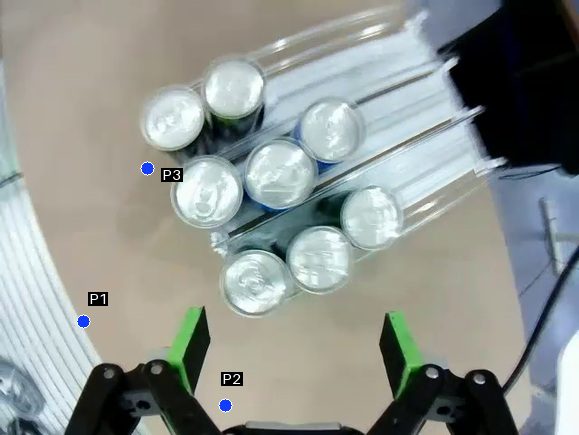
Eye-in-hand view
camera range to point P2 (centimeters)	38.1
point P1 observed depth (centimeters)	35.4
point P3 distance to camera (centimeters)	35.6
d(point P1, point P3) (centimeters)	21.6
